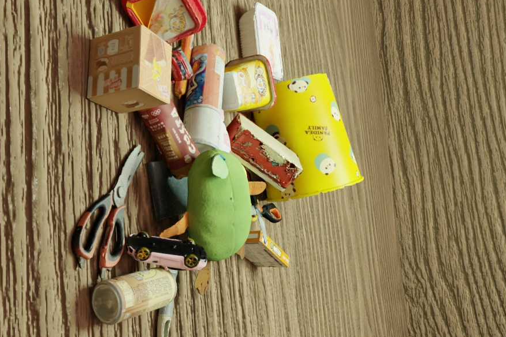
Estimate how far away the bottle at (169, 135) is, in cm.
85.4
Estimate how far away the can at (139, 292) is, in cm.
73.5
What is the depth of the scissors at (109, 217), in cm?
77.2
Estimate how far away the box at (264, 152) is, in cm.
107.3
